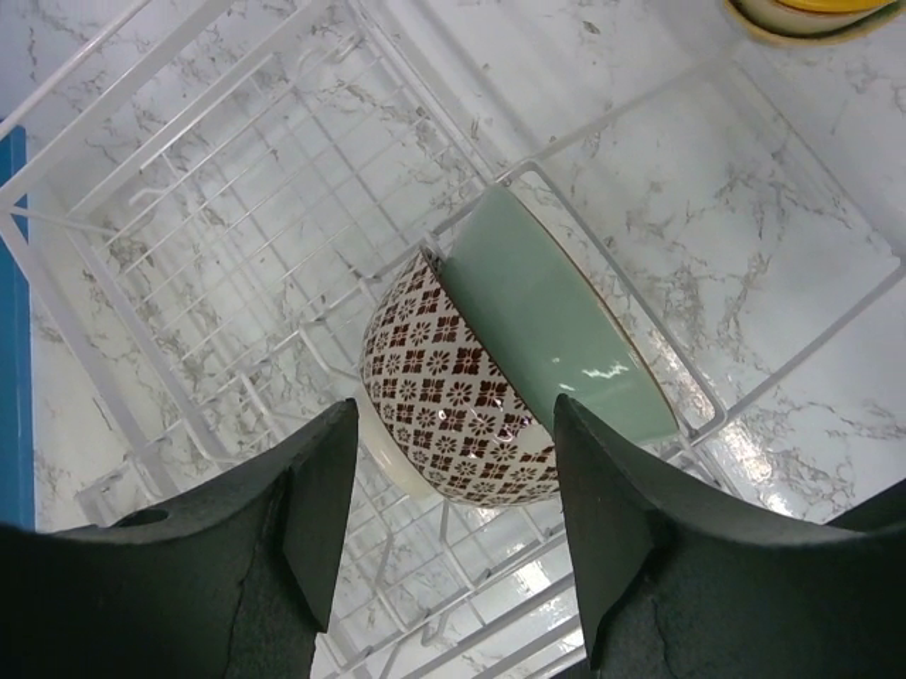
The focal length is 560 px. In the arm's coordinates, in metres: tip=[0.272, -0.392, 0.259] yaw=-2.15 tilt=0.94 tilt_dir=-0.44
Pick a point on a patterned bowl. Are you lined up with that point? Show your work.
Patterned bowl: at (448, 406)
Where the gripper would land if lowered vertically: (470, 404)
Gap right in the image ≈ -0.008 m
Gap up in the image ≈ 0.000 m
Image right, in the arm's axes = (cos(yaw), sin(yaw)) = (cos(-2.15), sin(-2.15)) = (-0.547, -0.837)
Image up, in the arm's axes = (-sin(yaw), cos(yaw)) = (0.837, -0.547)
Move = gap right × image right + gap up × image up = -0.008 × (-0.547, -0.837) + 0.000 × (0.837, -0.547) = (0.004, 0.007) m
Goal = tip + move = (0.272, -0.392) + (0.004, 0.007) = (0.276, -0.385) m
Distance to move = √(0.004² + 0.007²) = 0.008 m
Lined up (within 0.02 m)? 0.008 < 0.02, so yes
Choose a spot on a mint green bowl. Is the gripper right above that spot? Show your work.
Mint green bowl: at (530, 304)
Where the gripper would land if lowered vertically: (470, 404)
Gap right in the image ≈ 0.019 m
Gap up in the image ≈ 0.031 m
Image right, in the arm's axes = (cos(yaw), sin(yaw)) = (cos(-2.15), sin(-2.15)) = (-0.547, -0.837)
Image up, in the arm's axes = (-sin(yaw), cos(yaw)) = (0.837, -0.547)
Move = gap right × image right + gap up × image up = 0.019 × (-0.547, -0.837) + 0.031 × (0.837, -0.547) = (0.016, -0.033) m
Goal = tip + move = (0.272, -0.392) + (0.016, -0.033) = (0.288, -0.425) m
Distance to move = √(0.016² + (-0.033)²) = 0.037 m
Lined up (within 0.02 m)? 0.037 ≥ 0.02, so no
